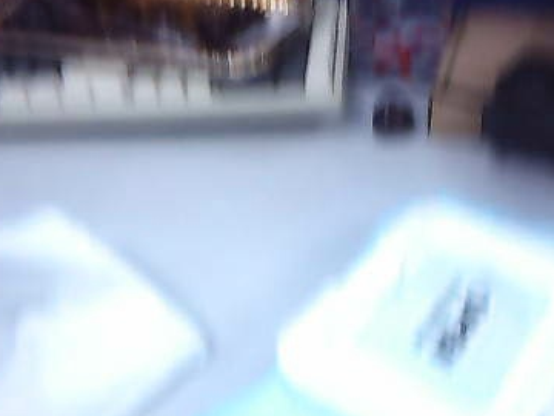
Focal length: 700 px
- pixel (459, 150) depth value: 45.9 cm
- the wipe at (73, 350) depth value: 32.8 cm
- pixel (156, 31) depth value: 49.8 cm
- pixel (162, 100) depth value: 48.3 cm
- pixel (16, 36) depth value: 51.4 cm
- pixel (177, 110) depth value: 48.2 cm
